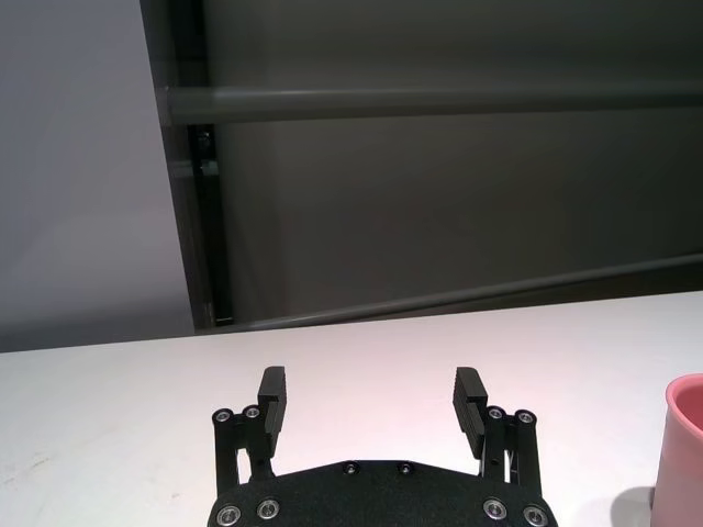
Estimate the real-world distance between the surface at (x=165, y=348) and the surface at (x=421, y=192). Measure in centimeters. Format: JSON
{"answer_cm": 64.6}
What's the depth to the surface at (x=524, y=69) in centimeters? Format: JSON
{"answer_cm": 89.7}
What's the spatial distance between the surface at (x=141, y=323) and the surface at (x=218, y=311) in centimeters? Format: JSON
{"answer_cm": 43.4}
